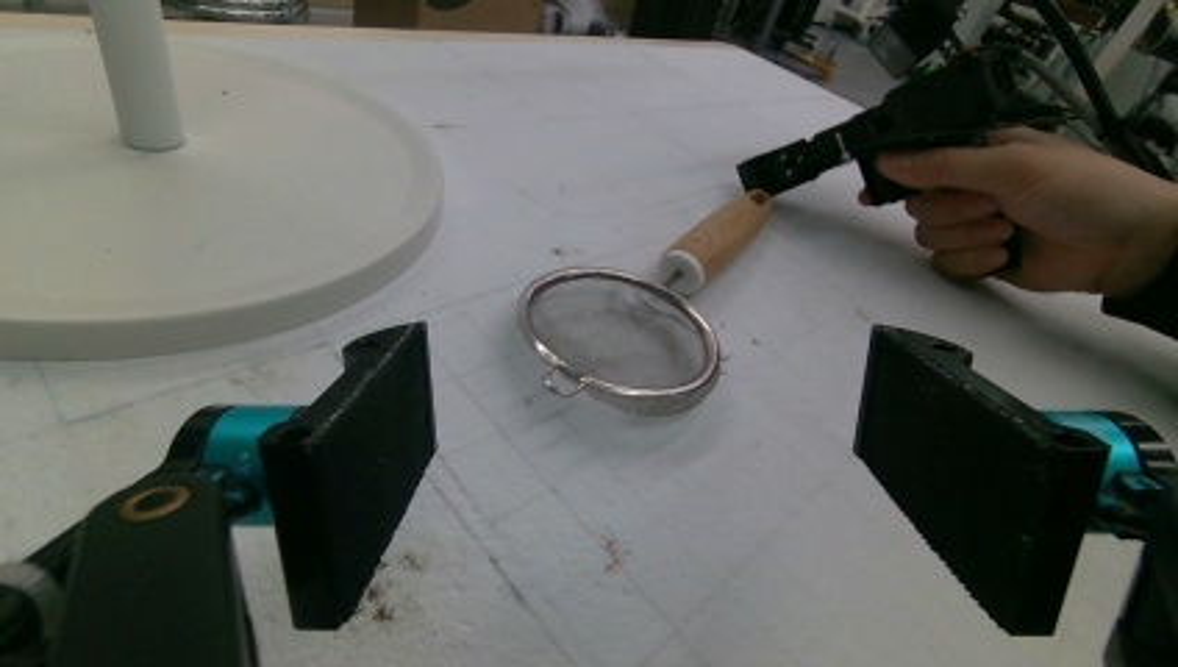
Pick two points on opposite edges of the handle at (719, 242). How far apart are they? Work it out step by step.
Physical span ~ 2.1 cm
Opposite edges: (701, 222), (732, 258)
Apparent span = sqrt((732 - 701)**2 + (258 - 222)**2) = 48 px
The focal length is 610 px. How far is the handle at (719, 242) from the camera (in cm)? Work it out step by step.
Distance = focal length * physical span / apparent span = 610 * 2.1 / 48 = 26.7 cm
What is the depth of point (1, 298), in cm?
15.1
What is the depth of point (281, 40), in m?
0.357
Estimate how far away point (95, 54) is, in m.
0.260
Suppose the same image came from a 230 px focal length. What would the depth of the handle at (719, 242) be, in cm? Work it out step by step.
Distance = focal length * physical span / apparent span = 230 * 2.1 / 48 = 10.1 cm
